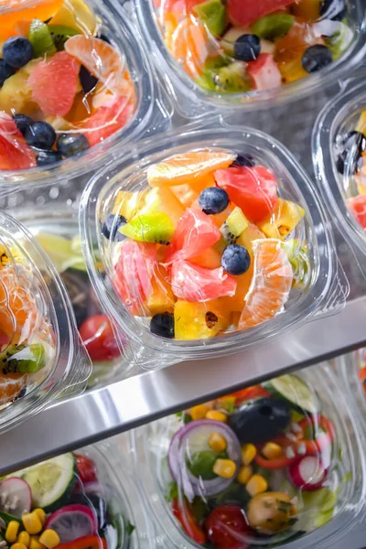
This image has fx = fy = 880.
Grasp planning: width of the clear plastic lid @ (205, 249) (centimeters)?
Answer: 12.2 cm
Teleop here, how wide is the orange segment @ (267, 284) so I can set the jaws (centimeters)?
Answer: 1.9 cm
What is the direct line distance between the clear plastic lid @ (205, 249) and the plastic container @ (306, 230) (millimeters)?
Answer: 60 mm
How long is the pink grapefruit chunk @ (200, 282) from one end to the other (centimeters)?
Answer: 3.0 cm
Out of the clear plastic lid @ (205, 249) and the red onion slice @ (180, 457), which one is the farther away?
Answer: the red onion slice
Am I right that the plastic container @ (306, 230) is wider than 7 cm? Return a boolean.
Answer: true
